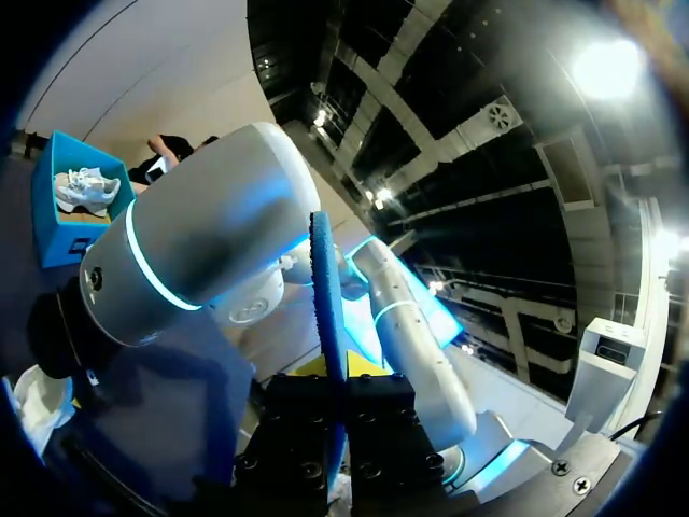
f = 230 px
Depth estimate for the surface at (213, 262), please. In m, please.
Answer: 0.11 meters
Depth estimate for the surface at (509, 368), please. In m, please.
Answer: 5.47 meters
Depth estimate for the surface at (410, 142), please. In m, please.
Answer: 4.58 meters
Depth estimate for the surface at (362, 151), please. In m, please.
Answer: 6.05 meters
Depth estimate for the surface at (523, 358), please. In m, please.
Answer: 4.93 meters
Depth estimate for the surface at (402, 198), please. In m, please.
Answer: 6.29 meters
